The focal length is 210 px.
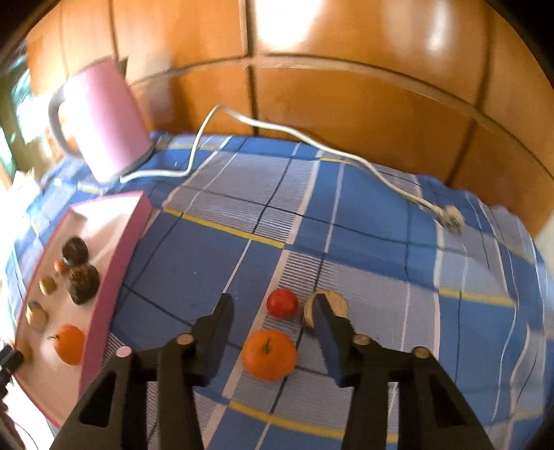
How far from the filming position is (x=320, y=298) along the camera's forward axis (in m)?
0.107

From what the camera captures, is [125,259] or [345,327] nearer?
[345,327]

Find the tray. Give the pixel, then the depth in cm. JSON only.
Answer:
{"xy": [114, 277], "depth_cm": 16.4}

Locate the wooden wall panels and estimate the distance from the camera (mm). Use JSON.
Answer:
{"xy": [346, 96], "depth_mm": 257}

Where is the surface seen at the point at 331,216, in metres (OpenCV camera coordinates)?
(0.068, -0.029, 0.235)

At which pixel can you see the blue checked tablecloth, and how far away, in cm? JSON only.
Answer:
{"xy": [381, 249], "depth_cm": 20.5}

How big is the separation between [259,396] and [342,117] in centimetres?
37.3

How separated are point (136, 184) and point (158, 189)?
58 mm

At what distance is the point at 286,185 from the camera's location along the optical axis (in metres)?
0.267

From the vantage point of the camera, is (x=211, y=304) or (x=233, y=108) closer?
(x=211, y=304)

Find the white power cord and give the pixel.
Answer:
(277, 128)

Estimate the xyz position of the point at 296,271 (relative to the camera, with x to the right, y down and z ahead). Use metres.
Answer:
(0.023, 0.027, 0.194)

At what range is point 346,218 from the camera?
23.1 centimetres

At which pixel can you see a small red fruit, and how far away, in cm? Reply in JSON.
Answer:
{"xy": [282, 303], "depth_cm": 15.6}

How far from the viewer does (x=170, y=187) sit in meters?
0.273

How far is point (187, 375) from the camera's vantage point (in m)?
0.059

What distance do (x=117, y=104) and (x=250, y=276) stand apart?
0.351 meters

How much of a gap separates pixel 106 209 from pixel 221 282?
215 millimetres

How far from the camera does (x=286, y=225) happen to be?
22.7 centimetres

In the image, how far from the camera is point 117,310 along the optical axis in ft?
0.533

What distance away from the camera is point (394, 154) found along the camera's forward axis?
0.296 meters

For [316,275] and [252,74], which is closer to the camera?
[316,275]
